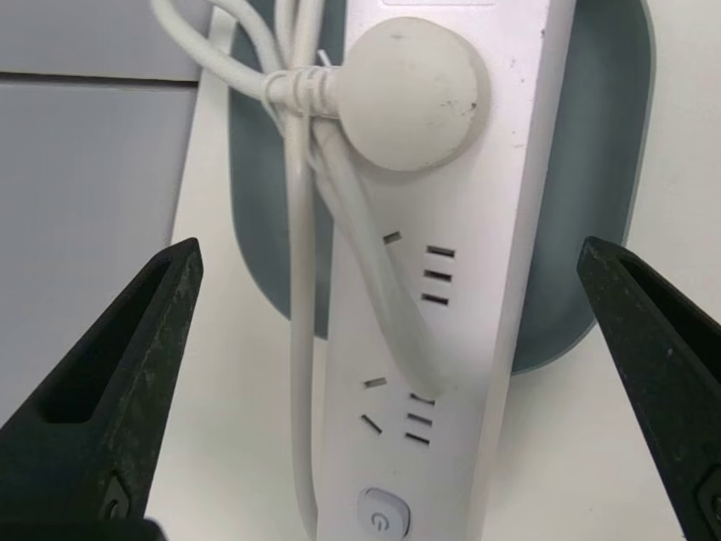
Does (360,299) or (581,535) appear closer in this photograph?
(360,299)

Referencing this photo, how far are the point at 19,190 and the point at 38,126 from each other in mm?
24

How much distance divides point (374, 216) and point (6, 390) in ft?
0.602

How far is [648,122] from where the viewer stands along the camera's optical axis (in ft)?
0.532

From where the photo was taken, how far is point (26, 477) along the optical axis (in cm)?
6.6

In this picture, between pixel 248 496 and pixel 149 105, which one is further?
pixel 248 496

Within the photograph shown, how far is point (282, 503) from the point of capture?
0.911ft

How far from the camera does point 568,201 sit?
171 millimetres

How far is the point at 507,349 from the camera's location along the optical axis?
0.500 feet

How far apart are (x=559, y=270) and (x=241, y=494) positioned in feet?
0.689

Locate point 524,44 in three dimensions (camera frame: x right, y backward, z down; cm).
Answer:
(3.7, -12.4, -5.1)

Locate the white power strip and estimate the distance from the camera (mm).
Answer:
(438, 303), 147 mm

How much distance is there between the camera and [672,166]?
16.3 centimetres

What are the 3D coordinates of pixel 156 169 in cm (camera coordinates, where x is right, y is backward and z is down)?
(-9.1, -24.2, -4.5)

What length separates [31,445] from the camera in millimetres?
70

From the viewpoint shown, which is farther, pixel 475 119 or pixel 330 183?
pixel 330 183

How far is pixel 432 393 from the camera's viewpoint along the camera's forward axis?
151 millimetres

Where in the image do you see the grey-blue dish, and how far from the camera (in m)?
(586,219), 0.170 m
